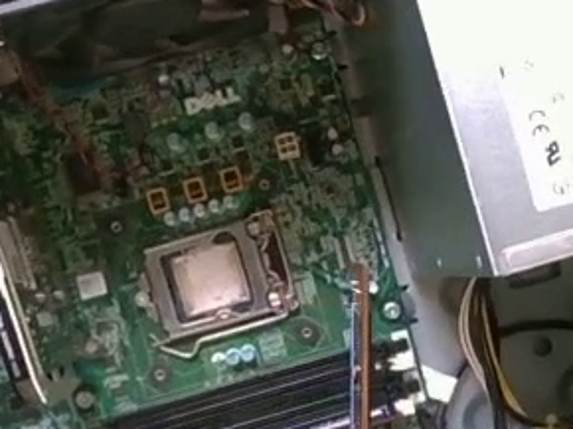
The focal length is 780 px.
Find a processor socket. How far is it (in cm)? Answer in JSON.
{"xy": [224, 279], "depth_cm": 38.0}
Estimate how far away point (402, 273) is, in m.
0.396
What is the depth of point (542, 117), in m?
0.242
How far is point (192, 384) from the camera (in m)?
0.386
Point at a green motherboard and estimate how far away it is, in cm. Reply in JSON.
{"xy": [180, 206], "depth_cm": 38.1}
